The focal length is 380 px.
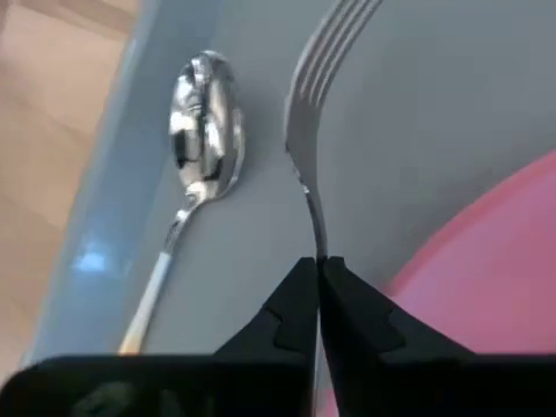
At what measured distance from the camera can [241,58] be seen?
0.148 m

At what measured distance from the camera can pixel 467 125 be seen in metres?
0.115

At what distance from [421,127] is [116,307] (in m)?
0.149

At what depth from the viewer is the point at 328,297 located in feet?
0.282

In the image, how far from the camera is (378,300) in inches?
2.97

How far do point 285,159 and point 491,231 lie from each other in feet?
0.239

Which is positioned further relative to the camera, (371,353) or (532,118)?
(532,118)

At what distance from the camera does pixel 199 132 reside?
13.7 cm

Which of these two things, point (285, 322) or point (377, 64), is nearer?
point (285, 322)

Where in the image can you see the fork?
[322, 70]

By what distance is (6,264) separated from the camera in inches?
8.17

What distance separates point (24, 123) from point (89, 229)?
3.61 inches

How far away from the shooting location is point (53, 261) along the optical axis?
0.627ft

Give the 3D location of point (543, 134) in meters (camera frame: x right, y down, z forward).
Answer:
(0.078, -0.021, 0.106)

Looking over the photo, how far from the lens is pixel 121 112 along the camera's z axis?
15.4 centimetres

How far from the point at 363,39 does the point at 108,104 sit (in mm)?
119

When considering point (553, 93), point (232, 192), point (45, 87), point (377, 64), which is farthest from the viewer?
point (45, 87)

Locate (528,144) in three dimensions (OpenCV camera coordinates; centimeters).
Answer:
(7.4, -1.9, 10.8)
